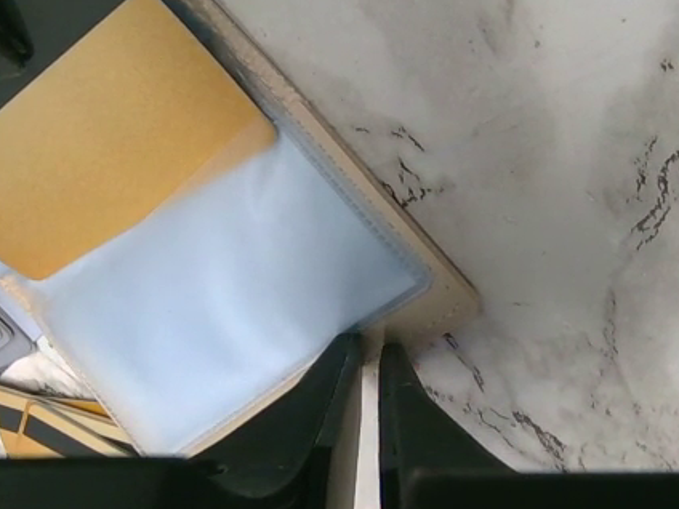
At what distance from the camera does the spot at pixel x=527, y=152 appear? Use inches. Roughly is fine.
~5 inches

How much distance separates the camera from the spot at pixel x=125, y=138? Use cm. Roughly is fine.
~13 centimeters

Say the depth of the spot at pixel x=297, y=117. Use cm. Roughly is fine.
~13 centimeters

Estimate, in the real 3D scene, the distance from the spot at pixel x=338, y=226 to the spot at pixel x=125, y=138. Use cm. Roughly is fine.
~5 centimeters

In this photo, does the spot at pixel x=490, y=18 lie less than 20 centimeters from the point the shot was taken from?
yes

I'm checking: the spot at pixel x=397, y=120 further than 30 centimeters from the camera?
no

